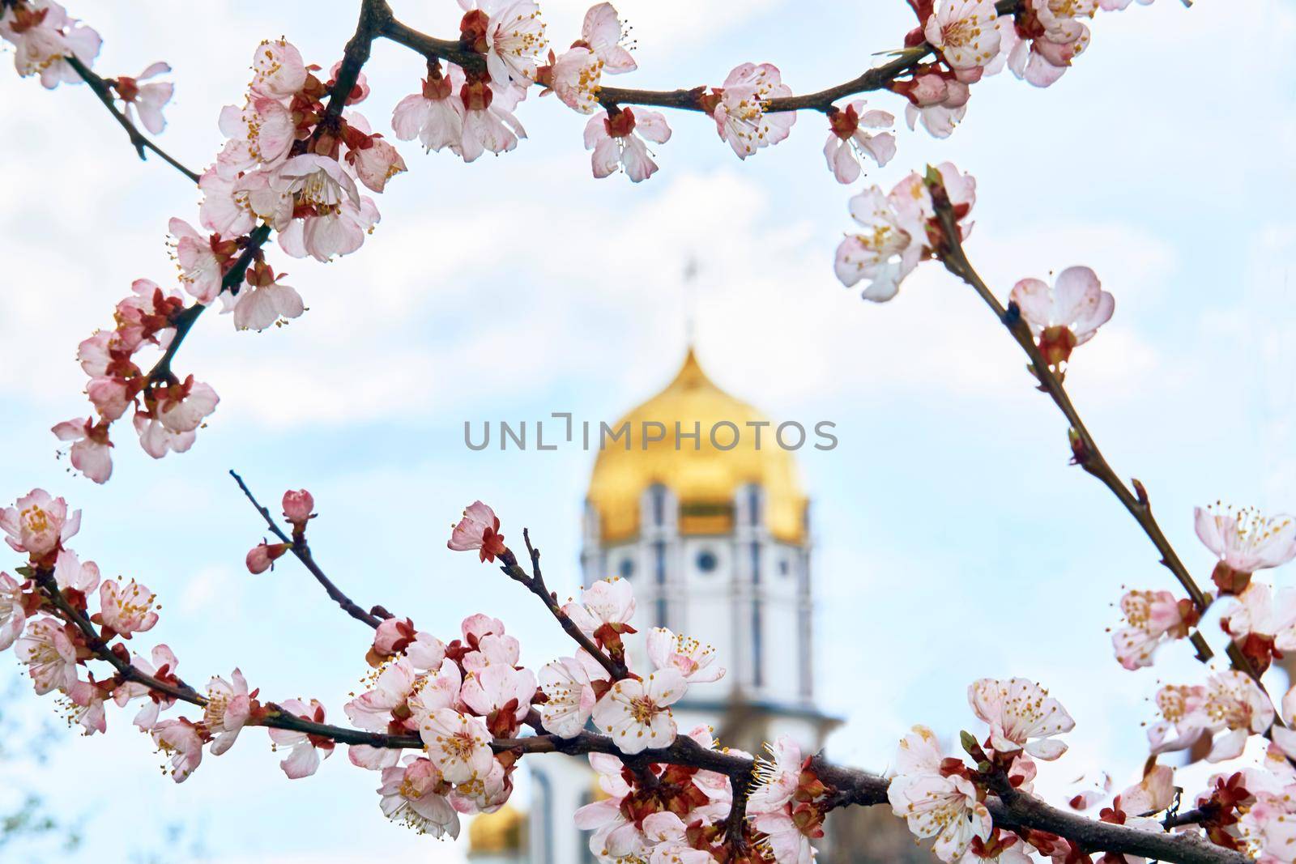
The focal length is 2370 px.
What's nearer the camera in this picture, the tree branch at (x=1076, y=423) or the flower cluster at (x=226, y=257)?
the tree branch

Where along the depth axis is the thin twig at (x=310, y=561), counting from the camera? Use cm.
74.0 centimeters

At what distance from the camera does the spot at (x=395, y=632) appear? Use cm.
72.6 centimeters

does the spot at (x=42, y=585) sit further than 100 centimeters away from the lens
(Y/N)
N

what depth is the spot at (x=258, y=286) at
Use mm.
761 millimeters

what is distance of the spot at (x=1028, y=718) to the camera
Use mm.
662 millimeters

